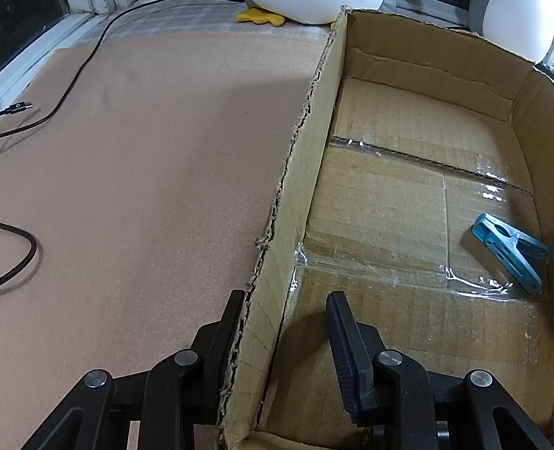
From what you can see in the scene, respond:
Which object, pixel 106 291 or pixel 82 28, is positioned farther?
pixel 82 28

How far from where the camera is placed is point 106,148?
191 mm

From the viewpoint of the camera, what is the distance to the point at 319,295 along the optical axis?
134 mm

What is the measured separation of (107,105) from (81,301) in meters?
0.169

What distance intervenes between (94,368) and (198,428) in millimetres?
58

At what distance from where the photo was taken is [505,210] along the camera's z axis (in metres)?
0.157

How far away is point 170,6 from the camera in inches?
13.68

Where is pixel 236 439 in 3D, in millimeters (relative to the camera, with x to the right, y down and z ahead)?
(-12, 60, 70)

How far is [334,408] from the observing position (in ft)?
0.355

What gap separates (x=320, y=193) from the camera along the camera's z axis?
164 millimetres

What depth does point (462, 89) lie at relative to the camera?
0.645ft

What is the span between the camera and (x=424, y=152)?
0.583 feet

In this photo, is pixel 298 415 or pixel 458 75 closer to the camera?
pixel 298 415

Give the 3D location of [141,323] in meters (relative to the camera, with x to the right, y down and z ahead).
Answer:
(-0.065, 0.047, 0.132)

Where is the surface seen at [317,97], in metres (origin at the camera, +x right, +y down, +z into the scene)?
(0.018, -0.057, 0.128)

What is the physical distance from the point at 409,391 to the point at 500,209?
15.2 cm

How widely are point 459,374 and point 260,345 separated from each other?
96 mm

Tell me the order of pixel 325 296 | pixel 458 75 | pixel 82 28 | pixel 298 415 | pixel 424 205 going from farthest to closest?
pixel 82 28
pixel 458 75
pixel 424 205
pixel 325 296
pixel 298 415

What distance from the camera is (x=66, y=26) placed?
0.312 meters

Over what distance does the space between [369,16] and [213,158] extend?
15.2cm

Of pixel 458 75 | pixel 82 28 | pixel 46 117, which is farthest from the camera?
pixel 82 28

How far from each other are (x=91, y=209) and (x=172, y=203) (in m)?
0.055

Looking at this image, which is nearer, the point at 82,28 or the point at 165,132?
the point at 165,132
